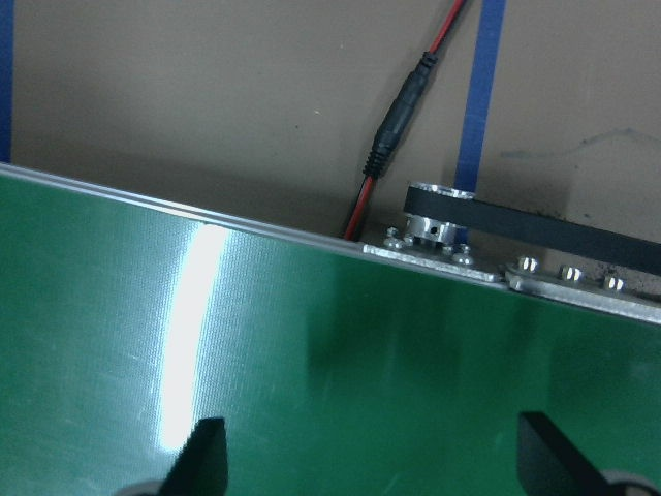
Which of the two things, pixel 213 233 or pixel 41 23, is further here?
pixel 41 23

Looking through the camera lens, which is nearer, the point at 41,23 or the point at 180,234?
the point at 180,234

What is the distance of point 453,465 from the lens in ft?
0.568

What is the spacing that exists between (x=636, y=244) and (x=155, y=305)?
173mm

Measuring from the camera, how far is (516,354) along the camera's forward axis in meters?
0.165

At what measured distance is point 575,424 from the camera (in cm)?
16.5

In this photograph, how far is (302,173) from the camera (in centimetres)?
23.7

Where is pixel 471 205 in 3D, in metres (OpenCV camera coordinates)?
(0.050, -0.015, 0.179)

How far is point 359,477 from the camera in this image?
179 mm

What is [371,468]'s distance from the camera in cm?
17.8

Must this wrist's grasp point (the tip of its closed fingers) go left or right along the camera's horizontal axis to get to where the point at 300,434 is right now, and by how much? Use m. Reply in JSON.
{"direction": "left", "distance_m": 0.025}

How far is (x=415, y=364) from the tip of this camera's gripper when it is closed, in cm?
2.7

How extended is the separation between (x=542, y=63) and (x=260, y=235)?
0.491 ft

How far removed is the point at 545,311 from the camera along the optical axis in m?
0.160

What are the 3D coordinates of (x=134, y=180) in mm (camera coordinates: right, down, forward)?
(-106, -34, 250)

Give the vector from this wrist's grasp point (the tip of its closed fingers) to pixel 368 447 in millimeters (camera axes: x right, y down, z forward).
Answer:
(1, 16, 18)

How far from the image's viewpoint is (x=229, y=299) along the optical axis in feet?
0.585

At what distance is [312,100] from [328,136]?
0.75 inches

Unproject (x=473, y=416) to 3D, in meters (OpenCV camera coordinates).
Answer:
(0.049, 0.061, 0.170)

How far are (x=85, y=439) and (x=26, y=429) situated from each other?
0.027 m

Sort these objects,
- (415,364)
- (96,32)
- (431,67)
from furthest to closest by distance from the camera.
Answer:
(96,32) → (431,67) → (415,364)

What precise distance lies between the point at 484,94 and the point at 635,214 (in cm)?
8.8

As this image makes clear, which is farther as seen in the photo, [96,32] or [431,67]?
[96,32]

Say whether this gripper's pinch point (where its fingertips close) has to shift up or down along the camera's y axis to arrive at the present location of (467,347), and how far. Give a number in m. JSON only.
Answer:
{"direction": "up", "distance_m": 0.024}

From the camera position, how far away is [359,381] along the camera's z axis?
17.5 cm

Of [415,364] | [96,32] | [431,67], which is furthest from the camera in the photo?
[96,32]

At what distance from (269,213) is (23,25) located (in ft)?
0.537
